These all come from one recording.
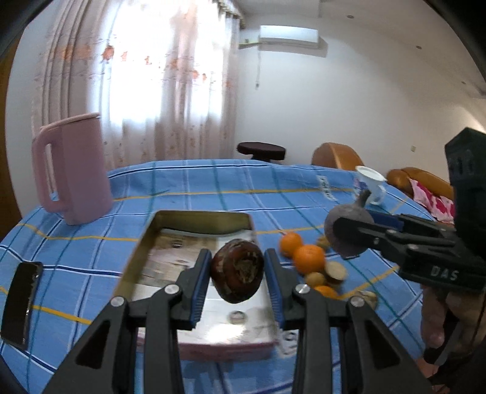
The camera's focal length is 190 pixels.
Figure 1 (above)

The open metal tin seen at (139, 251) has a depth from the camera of 20.1 cm.
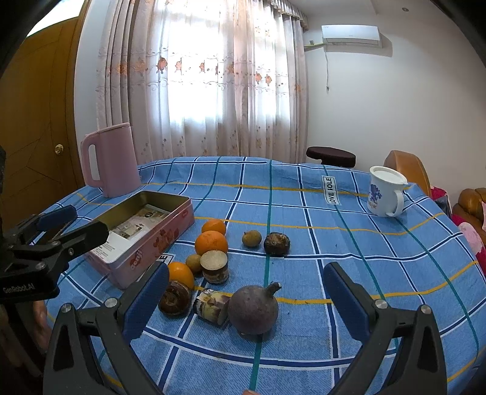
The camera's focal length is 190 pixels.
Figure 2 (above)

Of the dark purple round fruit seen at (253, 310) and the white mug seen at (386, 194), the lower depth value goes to the dark purple round fruit.
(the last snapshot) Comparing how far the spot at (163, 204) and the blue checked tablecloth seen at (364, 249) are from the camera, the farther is the spot at (163, 204).
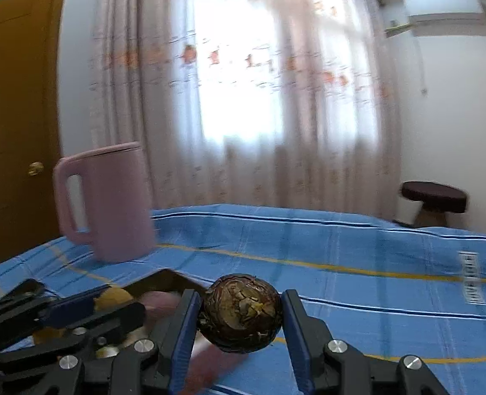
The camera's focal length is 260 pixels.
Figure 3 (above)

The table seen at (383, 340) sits 21.1 cm from the camera.
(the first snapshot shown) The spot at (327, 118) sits 214.9 cm from the camera.
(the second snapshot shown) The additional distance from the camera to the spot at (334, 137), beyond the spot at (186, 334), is 205.6 cm.
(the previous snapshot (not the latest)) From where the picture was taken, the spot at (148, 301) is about 7.6 cm away.
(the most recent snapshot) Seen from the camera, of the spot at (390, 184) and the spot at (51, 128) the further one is the spot at (390, 184).
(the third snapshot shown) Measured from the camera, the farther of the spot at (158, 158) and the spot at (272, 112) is the spot at (272, 112).
